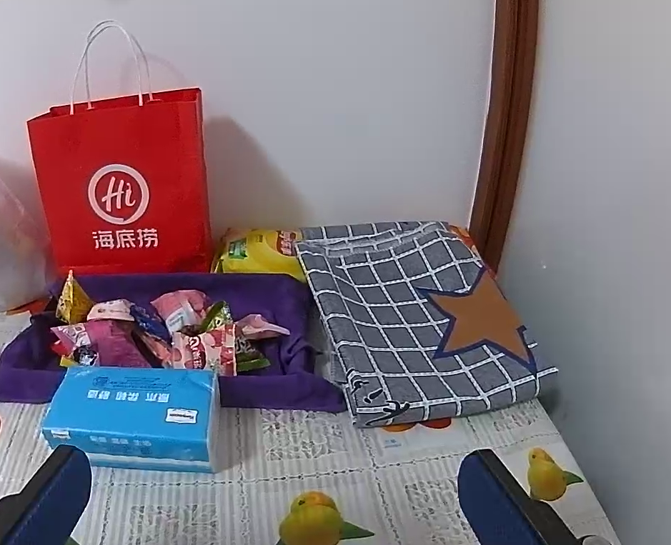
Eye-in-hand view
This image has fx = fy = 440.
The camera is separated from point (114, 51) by 0.523 m.
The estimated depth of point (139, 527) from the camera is 0.292 m.
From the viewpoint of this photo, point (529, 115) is 0.642 m away.
